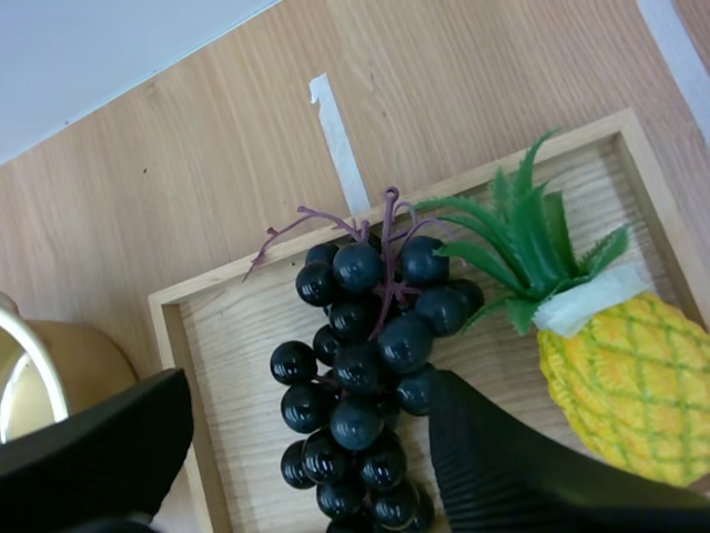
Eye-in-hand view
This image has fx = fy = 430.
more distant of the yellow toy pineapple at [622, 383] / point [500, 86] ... Point [500, 86]
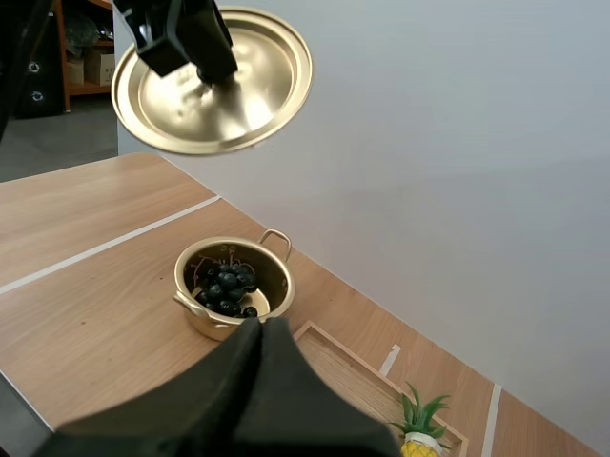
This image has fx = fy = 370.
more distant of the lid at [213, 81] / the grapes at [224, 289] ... The grapes
